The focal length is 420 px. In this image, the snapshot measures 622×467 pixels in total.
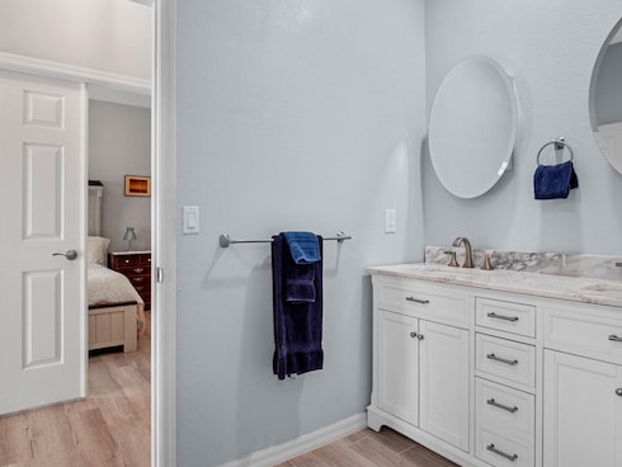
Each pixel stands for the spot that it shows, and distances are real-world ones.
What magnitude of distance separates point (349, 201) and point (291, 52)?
2.72 feet

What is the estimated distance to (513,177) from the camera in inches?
90.2

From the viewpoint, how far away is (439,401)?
2041mm

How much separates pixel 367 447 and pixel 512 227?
4.56 feet

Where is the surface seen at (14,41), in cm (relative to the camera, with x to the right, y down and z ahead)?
(-175, -113, 245)

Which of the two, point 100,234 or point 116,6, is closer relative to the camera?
point 116,6

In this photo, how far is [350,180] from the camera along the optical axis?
2359 mm

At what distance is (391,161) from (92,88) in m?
2.11

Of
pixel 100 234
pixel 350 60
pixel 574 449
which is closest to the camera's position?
pixel 574 449

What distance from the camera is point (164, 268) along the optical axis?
172 cm

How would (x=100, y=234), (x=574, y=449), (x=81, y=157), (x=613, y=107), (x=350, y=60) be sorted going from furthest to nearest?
(x=100, y=234), (x=81, y=157), (x=350, y=60), (x=613, y=107), (x=574, y=449)

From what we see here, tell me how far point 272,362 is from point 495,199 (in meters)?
1.49

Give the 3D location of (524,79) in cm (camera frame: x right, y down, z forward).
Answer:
(112, -81, 223)

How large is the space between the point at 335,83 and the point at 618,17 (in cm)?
131

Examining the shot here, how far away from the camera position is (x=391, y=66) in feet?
8.34

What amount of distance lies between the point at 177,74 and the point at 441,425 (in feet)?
6.53

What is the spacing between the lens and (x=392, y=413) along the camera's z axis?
2.28 meters

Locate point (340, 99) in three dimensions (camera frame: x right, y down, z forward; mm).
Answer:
(162, -735, 2315)

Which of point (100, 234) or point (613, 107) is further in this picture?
point (100, 234)

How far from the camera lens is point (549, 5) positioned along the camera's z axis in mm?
2131

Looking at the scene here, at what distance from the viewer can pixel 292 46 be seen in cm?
211

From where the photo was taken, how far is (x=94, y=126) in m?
5.43

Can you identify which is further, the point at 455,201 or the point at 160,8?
the point at 455,201
